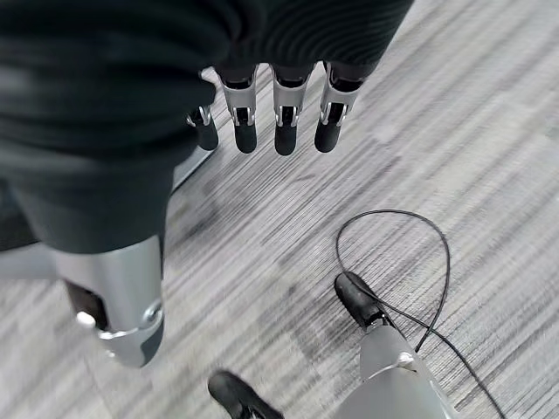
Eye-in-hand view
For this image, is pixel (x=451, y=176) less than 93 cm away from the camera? yes
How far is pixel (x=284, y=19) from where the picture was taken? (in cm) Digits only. 7.0
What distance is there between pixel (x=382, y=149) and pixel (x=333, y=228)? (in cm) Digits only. 22.0
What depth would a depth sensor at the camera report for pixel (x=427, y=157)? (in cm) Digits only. 62.2
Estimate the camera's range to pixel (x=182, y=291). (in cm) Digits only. 67.1
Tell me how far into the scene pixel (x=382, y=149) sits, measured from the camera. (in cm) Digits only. 64.6
